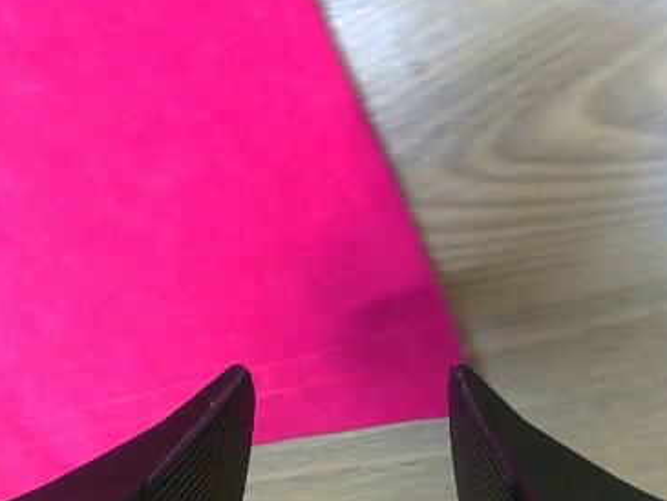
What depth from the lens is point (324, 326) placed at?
0.177 metres

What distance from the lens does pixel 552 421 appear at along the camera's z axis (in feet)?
0.541

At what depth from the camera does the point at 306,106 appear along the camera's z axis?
163 millimetres

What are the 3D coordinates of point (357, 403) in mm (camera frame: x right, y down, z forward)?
(6, 39, 181)

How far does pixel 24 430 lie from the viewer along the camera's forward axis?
8.76 inches

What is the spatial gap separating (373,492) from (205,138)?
0.101m

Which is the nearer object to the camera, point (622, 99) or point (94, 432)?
point (622, 99)

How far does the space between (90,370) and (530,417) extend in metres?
0.123

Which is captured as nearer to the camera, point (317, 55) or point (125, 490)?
point (125, 490)

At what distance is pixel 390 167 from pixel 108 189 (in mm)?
74

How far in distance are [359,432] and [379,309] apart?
35mm

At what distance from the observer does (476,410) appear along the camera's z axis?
115 millimetres

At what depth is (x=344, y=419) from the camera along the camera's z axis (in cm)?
18.3

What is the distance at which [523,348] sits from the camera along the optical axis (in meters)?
0.162

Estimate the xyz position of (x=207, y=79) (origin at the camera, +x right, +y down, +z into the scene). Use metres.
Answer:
(-0.029, -0.039, 0.169)

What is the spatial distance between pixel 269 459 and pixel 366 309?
55 mm

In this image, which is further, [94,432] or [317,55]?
[94,432]

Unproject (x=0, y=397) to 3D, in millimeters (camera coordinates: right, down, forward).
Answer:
(-101, 45, 222)

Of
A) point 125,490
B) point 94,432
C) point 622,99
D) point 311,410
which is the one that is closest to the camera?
point 125,490

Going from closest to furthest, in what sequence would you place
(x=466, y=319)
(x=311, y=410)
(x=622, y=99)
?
(x=622, y=99), (x=466, y=319), (x=311, y=410)

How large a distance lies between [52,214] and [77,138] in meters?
0.024

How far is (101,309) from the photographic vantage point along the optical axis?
0.653 feet

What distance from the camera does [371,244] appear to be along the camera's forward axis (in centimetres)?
16.7
